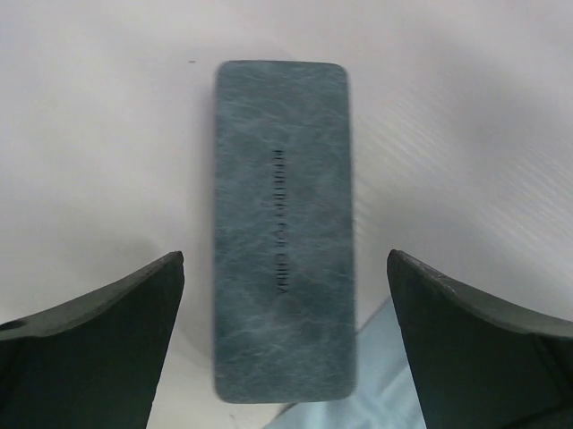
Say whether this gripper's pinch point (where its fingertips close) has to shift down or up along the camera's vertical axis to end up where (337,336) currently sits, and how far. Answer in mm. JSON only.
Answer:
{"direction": "down", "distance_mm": 36}

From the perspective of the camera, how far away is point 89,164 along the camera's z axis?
18.9 cm

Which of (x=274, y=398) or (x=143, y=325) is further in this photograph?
(x=274, y=398)

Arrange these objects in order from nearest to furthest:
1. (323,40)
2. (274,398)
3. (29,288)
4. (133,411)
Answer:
(133,411) → (274,398) → (29,288) → (323,40)

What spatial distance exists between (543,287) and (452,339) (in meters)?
0.15

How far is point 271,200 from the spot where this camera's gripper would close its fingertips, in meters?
0.03

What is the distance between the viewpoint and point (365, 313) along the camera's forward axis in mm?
192

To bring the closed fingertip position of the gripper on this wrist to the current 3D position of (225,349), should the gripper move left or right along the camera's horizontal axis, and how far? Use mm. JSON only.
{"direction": "left", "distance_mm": 24}

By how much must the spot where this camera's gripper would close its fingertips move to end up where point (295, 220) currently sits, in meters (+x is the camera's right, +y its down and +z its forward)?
(0.006, -0.015, 0.006)

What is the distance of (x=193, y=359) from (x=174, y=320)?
0.195 ft

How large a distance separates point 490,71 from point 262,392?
0.22 meters

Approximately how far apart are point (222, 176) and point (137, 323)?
0.07 meters

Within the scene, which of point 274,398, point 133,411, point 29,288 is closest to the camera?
point 133,411

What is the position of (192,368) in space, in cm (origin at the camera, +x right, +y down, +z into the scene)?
(-4.9, 8.1, 18.4)

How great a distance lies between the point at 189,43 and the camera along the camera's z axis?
199mm

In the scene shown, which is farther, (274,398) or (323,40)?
(323,40)

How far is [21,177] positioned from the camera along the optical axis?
185 mm

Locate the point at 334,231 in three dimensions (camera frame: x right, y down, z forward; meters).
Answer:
(0.022, 0.007, 0.157)

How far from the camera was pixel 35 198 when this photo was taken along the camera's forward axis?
185 mm

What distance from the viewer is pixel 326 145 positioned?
16.1 cm

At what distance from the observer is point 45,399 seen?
6.7 centimetres

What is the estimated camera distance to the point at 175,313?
13.9 centimetres

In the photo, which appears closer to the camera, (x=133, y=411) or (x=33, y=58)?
(x=133, y=411)

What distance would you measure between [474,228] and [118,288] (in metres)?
0.19

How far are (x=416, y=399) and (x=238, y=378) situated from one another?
0.11 m

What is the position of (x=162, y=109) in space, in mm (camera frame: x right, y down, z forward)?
(-68, -58, 194)

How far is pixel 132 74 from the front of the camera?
0.20 meters
